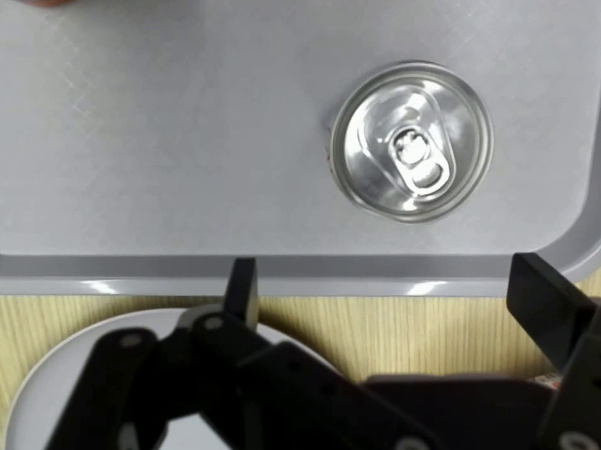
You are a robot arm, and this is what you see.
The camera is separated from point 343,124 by 16 centimeters.
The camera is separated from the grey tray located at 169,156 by 27 centimeters.
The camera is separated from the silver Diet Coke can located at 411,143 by 16 centimeters.
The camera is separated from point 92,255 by 29 centimeters.
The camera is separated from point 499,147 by 26 centimeters.
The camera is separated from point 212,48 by 25 centimeters.
